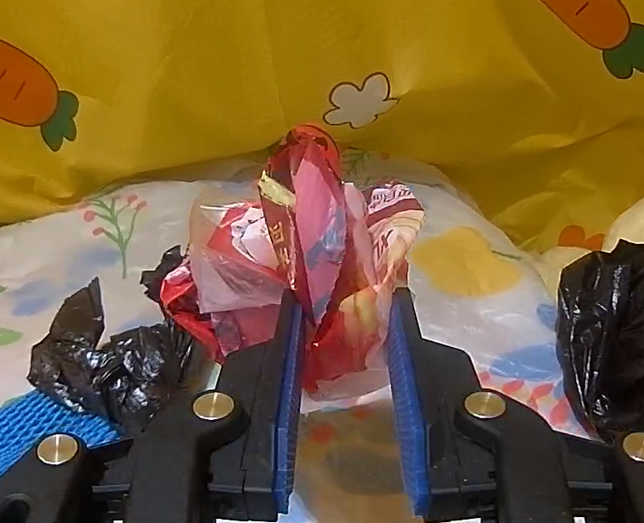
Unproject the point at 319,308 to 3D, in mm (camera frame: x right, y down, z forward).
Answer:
(-1, 10, 114)

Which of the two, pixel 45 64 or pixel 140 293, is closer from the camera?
pixel 140 293

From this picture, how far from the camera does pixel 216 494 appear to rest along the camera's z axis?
72 millimetres

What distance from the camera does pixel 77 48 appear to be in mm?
400

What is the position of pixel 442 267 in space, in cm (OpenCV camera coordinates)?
(8.3, 0.5, 35.3)

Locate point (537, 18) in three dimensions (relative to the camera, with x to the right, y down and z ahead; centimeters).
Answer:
(20.0, -22.0, 41.2)

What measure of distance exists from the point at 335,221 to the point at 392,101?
324mm

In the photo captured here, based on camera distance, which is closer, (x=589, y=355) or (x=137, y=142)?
(x=589, y=355)

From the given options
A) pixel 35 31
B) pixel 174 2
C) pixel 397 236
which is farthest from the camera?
pixel 35 31

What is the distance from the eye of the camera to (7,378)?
11.99 inches

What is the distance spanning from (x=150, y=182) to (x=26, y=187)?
5.50 inches

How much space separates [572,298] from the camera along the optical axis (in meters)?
0.272

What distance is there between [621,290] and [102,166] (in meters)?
0.448

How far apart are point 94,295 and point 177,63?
0.202 m

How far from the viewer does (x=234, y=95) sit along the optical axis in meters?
0.402

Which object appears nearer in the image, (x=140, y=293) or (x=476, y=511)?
(x=476, y=511)

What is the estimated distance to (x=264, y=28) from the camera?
357 mm

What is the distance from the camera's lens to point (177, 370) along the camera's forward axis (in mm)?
266

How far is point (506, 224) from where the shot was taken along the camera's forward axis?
55.6 cm

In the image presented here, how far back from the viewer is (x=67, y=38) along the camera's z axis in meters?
0.398

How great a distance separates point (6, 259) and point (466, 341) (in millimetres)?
398

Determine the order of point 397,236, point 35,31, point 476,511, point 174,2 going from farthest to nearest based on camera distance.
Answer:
1. point 35,31
2. point 174,2
3. point 397,236
4. point 476,511

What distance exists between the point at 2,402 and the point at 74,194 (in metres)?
0.265
